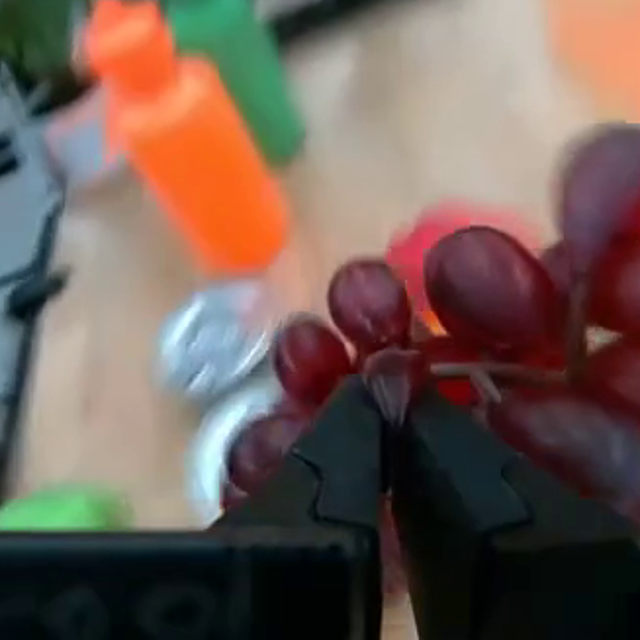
the tin can at (220, 329) span across: 3.3 inches
depth reading for the tin can at (220, 329): 15.3 inches
